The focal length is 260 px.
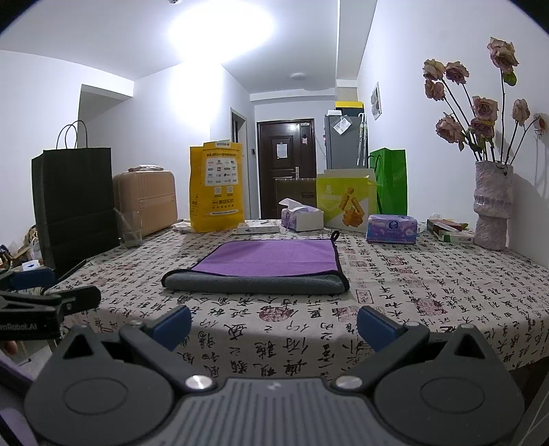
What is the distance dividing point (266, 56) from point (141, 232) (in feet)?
11.149

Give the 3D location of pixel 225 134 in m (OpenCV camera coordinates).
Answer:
(-0.739, -1.661, 3.438)

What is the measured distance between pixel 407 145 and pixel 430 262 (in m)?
1.406

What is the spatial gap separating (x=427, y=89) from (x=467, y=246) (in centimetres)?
45.9

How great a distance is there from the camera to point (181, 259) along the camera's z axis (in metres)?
0.556

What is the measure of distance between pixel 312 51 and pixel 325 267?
11.526 ft

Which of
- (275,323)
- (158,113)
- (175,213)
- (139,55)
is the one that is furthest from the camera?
(158,113)

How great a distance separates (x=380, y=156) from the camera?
744 mm

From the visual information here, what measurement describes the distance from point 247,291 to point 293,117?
16.641 ft

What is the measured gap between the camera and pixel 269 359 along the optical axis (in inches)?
10.66

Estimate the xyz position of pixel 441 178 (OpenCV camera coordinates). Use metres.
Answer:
(0.808, -0.339, 1.026)

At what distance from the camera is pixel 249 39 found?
233.8 cm

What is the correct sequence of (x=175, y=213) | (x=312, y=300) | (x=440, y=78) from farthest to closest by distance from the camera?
(x=175, y=213) > (x=440, y=78) > (x=312, y=300)

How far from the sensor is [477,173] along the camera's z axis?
0.513 meters

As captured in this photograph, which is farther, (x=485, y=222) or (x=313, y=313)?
(x=485, y=222)

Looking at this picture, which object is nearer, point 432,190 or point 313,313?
point 313,313

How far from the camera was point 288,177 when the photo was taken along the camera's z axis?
5.018 meters

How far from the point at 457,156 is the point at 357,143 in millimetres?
2457

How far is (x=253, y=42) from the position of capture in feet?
7.916

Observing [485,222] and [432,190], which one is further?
[432,190]

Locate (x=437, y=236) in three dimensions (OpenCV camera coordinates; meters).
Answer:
(0.471, -0.034, 0.638)

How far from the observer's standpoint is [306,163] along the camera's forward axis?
16.035 ft

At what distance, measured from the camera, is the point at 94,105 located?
2.977m
